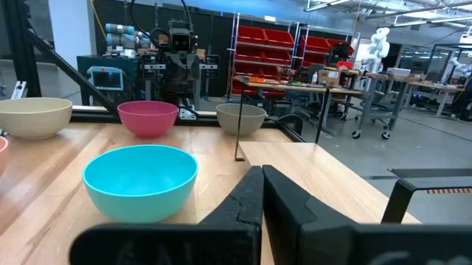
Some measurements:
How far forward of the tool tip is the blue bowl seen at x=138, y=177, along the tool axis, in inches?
9.3 in
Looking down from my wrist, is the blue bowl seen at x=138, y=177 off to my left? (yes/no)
yes
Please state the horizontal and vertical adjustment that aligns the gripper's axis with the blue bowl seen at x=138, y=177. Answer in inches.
left 6.6 in / down 5.5 in
